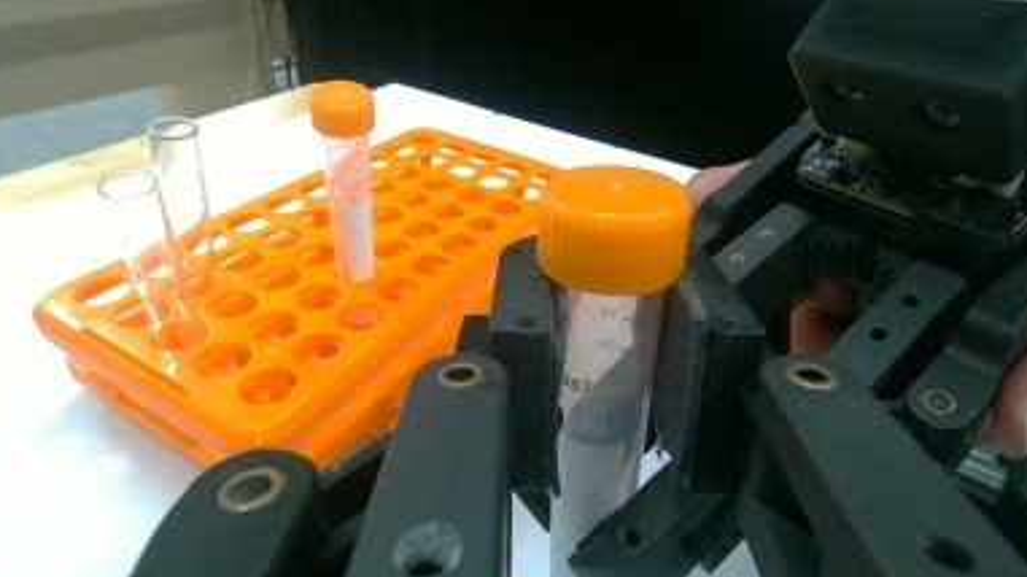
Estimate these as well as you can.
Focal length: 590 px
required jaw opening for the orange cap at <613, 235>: 22 mm
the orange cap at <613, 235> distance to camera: 84 mm
